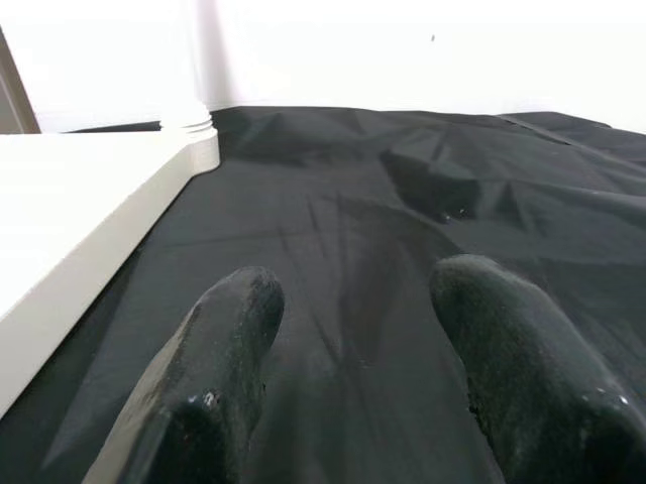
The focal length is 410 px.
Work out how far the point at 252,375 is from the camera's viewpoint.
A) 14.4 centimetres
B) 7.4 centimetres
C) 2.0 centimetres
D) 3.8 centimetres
B
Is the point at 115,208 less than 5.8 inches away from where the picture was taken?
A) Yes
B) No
B
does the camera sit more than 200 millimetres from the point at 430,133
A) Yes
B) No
A
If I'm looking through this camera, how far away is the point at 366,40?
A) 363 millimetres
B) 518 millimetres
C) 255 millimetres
B
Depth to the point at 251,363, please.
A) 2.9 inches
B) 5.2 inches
A
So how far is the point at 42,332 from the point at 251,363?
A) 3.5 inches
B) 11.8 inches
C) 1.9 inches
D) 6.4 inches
D
